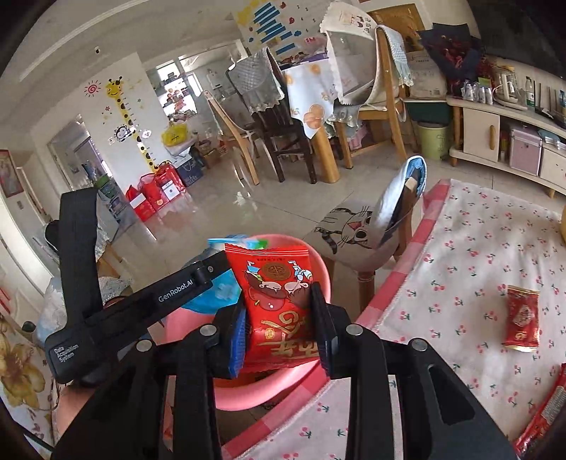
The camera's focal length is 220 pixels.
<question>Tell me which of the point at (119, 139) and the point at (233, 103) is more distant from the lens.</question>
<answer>The point at (119, 139).</answer>
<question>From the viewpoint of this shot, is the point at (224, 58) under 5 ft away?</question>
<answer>No.</answer>
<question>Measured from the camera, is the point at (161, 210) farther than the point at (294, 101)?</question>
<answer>Yes.</answer>
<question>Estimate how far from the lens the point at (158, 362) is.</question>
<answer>Approximately 0.2 ft.</answer>
